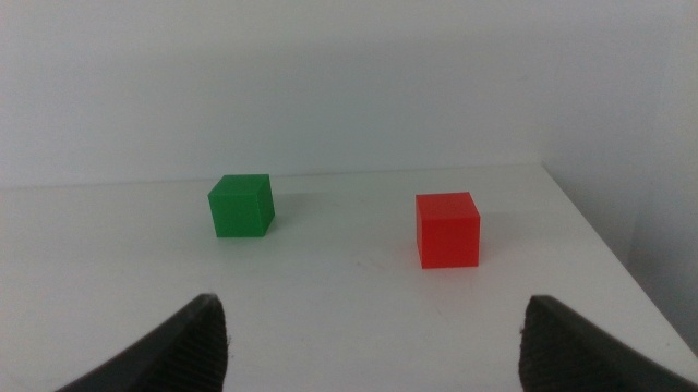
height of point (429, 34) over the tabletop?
about 6.9 inches
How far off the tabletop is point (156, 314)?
about 0.0 inches
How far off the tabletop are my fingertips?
about 6.8 inches
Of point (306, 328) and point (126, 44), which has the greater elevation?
point (126, 44)
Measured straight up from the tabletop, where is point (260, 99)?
about 4.3 inches
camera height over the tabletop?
about 9.9 inches
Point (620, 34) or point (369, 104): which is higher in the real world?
point (620, 34)
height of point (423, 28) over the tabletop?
about 7.1 inches
